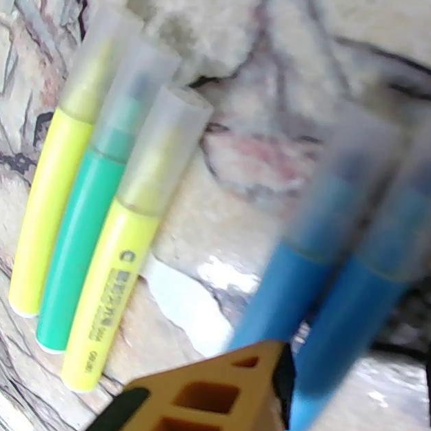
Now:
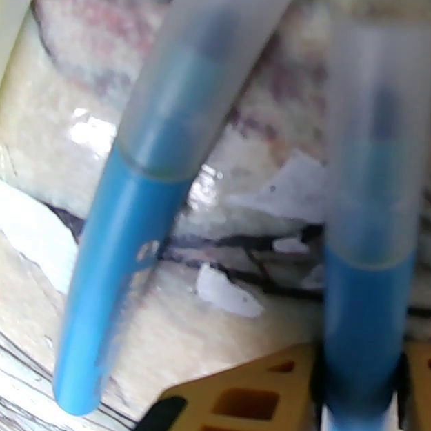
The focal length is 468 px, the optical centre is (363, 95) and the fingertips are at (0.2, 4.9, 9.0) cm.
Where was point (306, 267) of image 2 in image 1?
[397, 325]
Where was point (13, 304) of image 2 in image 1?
[151, 364]
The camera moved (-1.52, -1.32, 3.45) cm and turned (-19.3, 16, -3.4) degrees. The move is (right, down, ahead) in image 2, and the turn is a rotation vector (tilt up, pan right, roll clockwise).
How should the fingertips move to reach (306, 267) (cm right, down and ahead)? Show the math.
Same point in image 1: (397, 325)
Lens distortion: too large to triangulate
Depth by eye ≈ 8.3 cm
Right of the camera ≈ -1.1 cm
Down from the camera ≈ 3.3 cm
Offset = (right, down, depth) - fingertips = (-1.1, 3.3, 8.3) - (0.2, 4.9, 9.0) = (-1.3, -1.6, -0.7) cm
Would closing now pinch that exact spot? maybe
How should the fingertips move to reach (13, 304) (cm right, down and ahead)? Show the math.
Same point in image 1: (151, 364)
Lens distortion: small
Without the rotation = (151, 364) rotated by (19.3, -16, 3.4) degrees = (-4, 194)
Parallax in y = 194 - 304 = -110 px
Pixels from centre = 194 - 95 = 99 px
Depth = (focal length · move down - pixels from centre · move ahead) / parallax = (468 · (-1.32) - 99 · 3.45) / (-110) = (-617.76 - 341.55) / (-110) = -959.31 / (-110) = 8.7 cm
Right of the camera ≈ -9.6 cm
Down from the camera ≈ 5.7 cm
Offset = (right, down, depth) - fingertips = (-9.6, 5.7, 8.7) - (0.2, 4.9, 9.0) = (-9.8, 0.8, -0.3) cm
Would closing now pinch that exact spot? no
